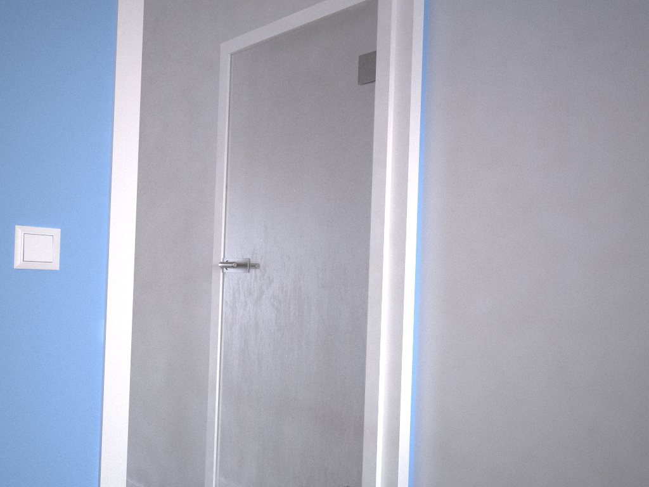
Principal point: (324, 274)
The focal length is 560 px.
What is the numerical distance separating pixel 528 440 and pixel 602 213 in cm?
66

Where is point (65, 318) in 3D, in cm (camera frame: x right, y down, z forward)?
(-51, 9, 110)

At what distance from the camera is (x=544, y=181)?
1.59 metres

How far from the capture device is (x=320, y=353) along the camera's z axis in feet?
6.72

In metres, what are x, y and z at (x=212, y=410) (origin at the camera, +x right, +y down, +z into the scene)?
(-0.49, 0.59, 2.45)

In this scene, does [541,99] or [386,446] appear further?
[386,446]

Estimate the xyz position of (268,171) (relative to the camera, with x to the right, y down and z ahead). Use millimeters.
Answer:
(-227, -415, 2267)

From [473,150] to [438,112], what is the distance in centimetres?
20

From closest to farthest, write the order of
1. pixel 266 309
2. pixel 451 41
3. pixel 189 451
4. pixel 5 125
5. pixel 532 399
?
pixel 5 125 → pixel 532 399 → pixel 451 41 → pixel 266 309 → pixel 189 451

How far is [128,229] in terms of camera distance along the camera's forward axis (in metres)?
1.17

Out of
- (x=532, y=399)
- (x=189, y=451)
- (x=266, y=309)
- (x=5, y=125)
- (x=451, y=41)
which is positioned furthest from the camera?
(x=189, y=451)

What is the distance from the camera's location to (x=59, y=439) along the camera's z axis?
1.09 meters

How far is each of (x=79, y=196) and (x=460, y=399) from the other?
4.11ft

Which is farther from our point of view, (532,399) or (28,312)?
(532,399)

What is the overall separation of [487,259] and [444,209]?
227 millimetres

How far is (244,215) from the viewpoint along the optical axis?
7.74ft

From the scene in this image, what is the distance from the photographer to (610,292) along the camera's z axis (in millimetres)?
1459

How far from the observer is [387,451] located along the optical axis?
185cm

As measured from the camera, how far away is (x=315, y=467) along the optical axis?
205 cm

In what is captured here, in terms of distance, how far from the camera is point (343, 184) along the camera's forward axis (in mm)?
1999

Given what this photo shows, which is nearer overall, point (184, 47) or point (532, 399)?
point (532, 399)

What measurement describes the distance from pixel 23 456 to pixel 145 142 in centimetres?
264

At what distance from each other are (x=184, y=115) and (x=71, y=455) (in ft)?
7.57
